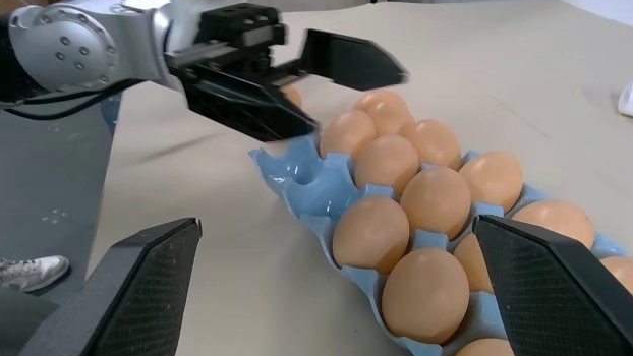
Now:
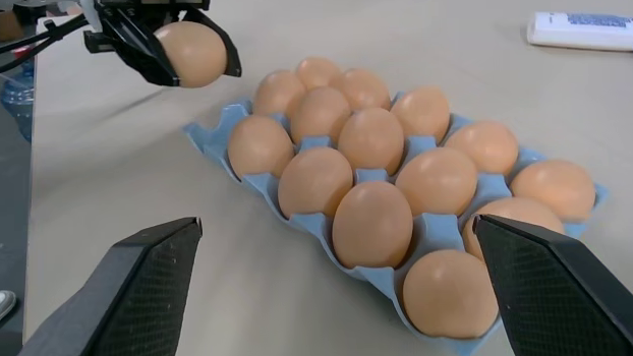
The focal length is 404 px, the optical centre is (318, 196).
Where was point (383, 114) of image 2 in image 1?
[451, 174]
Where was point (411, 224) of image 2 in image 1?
[467, 301]
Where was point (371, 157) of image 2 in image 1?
[434, 218]
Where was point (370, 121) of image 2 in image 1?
[439, 180]
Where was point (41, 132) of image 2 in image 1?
[121, 129]
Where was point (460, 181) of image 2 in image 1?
hidden
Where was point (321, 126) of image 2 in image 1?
[386, 175]
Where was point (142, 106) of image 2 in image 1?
hidden
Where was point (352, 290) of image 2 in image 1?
[390, 350]
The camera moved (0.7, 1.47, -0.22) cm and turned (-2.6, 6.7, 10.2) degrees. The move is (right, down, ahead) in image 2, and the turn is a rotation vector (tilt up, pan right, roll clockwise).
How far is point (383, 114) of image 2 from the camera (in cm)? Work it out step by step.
In image 1: (451, 174)
Lens distortion: small
Corrected for the turn = (451, 174) rotated by (2.6, -6.7, -10.2) degrees = (394, 138)
Disparity in y = 138 − 114 = 24 px
Pixels from centre = 138 − 196 = -58 px
Depth = (focal length × move down − pixels from centre × move ahead) / disparity = (404 × 1.47 − (-58) × (-0.22)) / 24 = (593.88 − 12.76) / 24 = 581.12 / 24 = 24.2 cm
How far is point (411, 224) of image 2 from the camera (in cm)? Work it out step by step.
In image 1: (467, 301)
Lens distortion: small
Corrected for the turn = (467, 301) rotated by (2.6, -6.7, -10.2) degrees = (428, 256)
Disparity in y = 256 − 224 = 32 px
Pixels from centre = 256 − 196 = 60 px
Depth = (focal length × move down − pixels from centre × move ahead) / disparity = (404 × 1.47 − 60 × (-0.22)) / 32 = (593.88 − (-13.2)) / 32 = 607.08 / 32 = 19.0 cm
